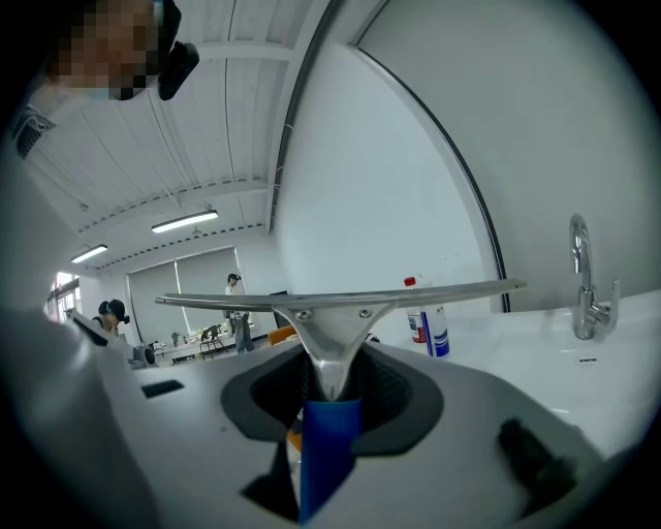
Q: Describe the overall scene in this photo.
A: A fisheye view shows a gripper holding a squeegee with a blue handle in a bright, mostly white room. A white basin with a chrome faucet and some bottles are on the right. People and furniture are visible in the background on the left, under ceiling lights.
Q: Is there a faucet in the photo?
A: Yes, there is a faucet on the right side.
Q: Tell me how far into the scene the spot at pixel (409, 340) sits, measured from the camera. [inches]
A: That's 17.3 in.
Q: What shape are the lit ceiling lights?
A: Long and narrow, like bars
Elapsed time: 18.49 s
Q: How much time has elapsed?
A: The elapsed time is 18.49 s.
